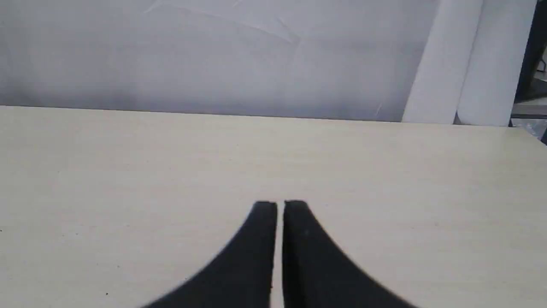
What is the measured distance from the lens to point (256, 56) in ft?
2.231

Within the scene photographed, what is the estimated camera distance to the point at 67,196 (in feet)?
1.484

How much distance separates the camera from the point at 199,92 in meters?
0.712

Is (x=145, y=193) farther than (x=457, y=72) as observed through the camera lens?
No

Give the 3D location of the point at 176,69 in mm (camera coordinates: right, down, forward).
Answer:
(-175, -135, 688)

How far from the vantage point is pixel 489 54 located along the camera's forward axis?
0.665 m

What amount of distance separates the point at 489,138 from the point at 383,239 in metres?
0.395

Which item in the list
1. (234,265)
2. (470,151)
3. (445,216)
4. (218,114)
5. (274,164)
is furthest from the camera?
(218,114)

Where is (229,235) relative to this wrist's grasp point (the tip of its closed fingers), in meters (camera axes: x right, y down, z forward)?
(-0.050, 0.071, 0.290)

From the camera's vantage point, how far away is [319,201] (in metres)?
0.477

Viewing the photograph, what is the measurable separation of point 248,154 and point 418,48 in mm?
361

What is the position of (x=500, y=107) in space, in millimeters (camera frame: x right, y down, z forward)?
(421, -70, 715)

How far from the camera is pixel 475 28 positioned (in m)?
0.639

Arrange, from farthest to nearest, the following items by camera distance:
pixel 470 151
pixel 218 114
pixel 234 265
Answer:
pixel 218 114 > pixel 470 151 > pixel 234 265

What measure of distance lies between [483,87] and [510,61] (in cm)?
5.9

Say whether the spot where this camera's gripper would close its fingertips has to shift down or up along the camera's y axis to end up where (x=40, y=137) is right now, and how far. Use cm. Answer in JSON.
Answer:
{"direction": "up", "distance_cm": 3.8}

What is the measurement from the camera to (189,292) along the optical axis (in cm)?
6.6

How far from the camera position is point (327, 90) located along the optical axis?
0.715 metres

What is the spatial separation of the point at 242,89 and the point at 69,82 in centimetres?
31.2

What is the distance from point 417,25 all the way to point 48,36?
626 mm

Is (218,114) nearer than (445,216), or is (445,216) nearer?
(445,216)

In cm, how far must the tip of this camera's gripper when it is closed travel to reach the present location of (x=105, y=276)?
29.1

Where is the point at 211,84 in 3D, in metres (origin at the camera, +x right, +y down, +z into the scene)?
(-0.115, -0.111, 0.704)

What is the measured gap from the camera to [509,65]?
2.215 ft

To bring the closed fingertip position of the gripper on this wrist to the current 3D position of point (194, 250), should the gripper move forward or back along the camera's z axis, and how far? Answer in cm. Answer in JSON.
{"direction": "forward", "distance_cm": 26.6}

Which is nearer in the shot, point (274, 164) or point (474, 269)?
point (474, 269)

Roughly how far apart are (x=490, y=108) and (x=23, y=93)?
2.820ft
